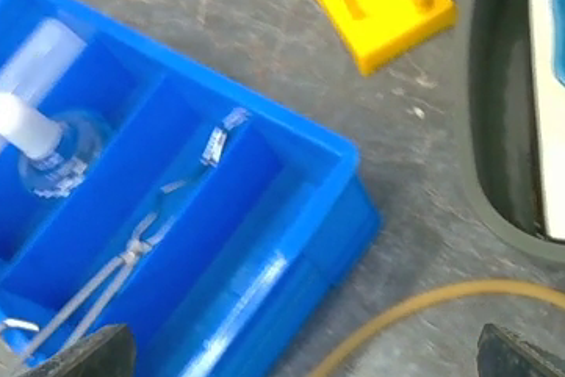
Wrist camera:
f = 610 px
Which half of the picture would contain the part of the dark tray located at (x=496, y=129), left or right, after a flip that keeps the top and bottom edges where they are?
left

Would the NumPy slice img[:, :img.shape[1] // 2] include the bottle located at (x=58, y=147)?
yes

